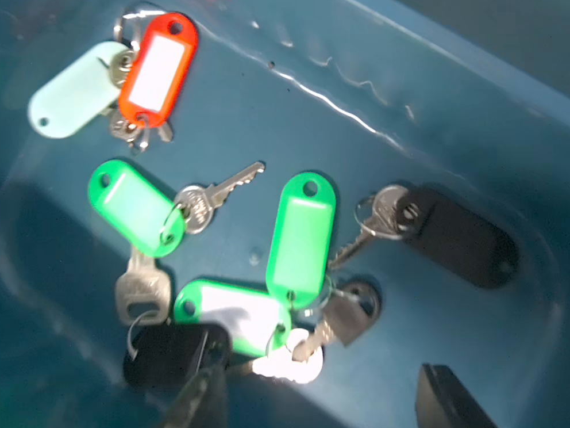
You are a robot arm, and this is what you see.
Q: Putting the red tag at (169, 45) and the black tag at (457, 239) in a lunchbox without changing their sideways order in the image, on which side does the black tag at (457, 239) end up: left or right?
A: right
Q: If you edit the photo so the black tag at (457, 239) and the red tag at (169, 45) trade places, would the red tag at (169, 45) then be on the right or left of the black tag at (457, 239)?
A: right
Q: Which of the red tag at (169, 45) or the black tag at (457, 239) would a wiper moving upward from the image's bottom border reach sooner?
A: the black tag
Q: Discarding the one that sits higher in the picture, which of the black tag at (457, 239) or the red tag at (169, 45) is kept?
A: the black tag
